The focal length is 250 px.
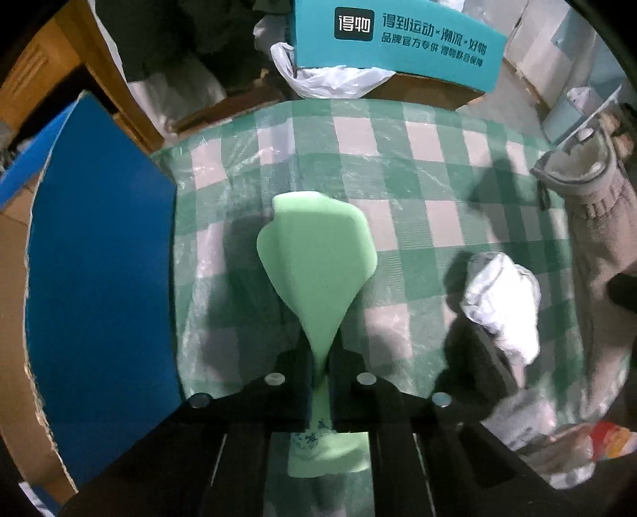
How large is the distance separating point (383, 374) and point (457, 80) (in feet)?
1.390

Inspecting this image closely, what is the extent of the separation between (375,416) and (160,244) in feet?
0.508

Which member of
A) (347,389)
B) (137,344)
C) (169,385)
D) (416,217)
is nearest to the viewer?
(347,389)

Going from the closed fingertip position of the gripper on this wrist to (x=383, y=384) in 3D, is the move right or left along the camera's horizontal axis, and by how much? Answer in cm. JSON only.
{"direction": "right", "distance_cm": 2.3}

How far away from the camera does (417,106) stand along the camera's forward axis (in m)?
0.160

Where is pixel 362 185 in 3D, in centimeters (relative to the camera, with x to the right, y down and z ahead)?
(3.0, -5.4, 15.2)

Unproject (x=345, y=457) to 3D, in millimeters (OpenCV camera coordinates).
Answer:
(16, 107, 106)

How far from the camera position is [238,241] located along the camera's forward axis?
146 mm

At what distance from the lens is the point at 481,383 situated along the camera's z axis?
105mm

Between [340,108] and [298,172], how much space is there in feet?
0.226

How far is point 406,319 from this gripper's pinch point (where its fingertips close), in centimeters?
5.7

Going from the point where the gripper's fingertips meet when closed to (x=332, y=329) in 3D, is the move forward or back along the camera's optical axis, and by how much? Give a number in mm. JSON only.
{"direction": "back", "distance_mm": 28}

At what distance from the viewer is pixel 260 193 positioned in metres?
0.148

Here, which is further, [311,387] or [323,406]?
[323,406]

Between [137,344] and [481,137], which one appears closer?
[137,344]

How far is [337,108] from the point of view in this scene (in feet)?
0.513

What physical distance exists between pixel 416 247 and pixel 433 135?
0.332 ft

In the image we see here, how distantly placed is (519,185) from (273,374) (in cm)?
26.1

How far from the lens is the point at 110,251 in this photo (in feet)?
0.283

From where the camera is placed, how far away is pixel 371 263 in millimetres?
132

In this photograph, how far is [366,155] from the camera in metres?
0.156

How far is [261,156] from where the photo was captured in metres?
0.152

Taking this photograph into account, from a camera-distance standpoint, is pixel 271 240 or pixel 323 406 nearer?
pixel 323 406

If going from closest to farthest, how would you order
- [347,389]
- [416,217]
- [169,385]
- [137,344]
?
1. [347,389]
2. [137,344]
3. [169,385]
4. [416,217]

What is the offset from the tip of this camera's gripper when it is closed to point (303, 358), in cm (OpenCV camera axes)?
(-0.5, 0.1, -3.9)

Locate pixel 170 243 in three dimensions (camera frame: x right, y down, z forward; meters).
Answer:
(-0.105, -0.018, 0.151)

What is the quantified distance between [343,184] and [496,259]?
105mm
